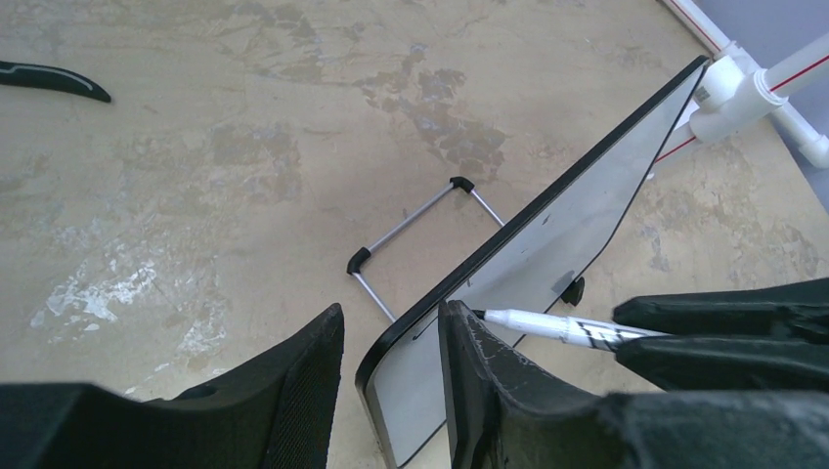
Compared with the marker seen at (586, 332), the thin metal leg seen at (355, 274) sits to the left in the photo.
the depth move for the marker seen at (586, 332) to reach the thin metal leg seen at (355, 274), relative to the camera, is farther
